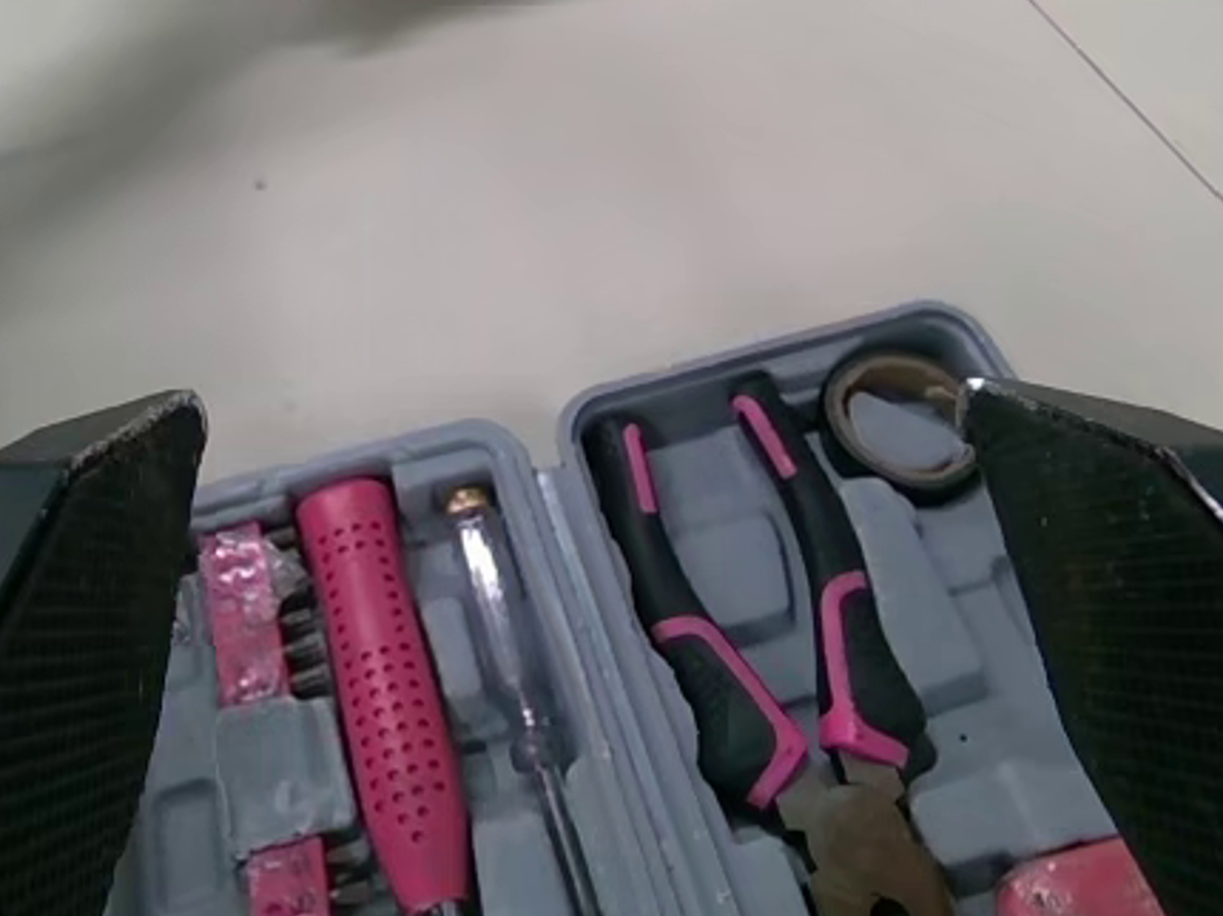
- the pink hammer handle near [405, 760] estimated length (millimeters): 101
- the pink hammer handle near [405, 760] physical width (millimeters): 22
